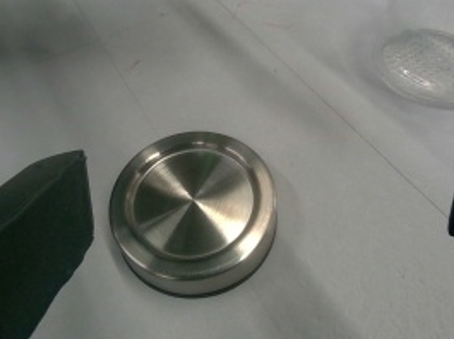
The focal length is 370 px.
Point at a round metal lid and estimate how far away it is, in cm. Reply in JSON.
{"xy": [194, 197], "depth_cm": 16.0}
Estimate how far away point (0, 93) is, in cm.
22.8
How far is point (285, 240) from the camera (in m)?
0.17
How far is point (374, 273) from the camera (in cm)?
15.6
